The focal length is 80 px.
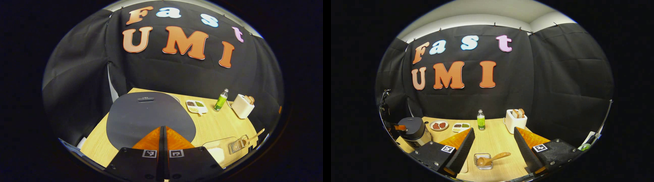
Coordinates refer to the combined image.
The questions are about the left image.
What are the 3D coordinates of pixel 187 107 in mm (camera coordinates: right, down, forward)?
(184, 122, 543)

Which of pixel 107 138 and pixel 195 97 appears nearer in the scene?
pixel 107 138

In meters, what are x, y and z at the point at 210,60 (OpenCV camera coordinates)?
(0.421, -0.304, 0.544)

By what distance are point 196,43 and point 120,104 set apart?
692 millimetres

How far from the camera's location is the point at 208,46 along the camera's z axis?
19.19 inches

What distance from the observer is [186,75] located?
0.659m

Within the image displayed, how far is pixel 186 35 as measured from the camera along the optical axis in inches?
18.58

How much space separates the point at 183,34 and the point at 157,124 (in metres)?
0.710

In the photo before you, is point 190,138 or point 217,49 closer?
point 190,138

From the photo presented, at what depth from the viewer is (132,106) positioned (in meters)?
0.190

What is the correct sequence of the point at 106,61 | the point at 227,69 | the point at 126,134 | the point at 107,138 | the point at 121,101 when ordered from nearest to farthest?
the point at 126,134, the point at 121,101, the point at 107,138, the point at 227,69, the point at 106,61

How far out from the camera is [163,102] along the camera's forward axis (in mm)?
214

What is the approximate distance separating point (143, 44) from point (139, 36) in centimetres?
11.2

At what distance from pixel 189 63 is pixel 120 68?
730 mm

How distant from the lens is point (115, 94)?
3.214 ft

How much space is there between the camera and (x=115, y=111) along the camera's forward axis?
167mm

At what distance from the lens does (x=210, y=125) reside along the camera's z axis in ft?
1.233

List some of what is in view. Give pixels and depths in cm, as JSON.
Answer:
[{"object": "rice cooker", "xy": [149, 116], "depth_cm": 17.1}]
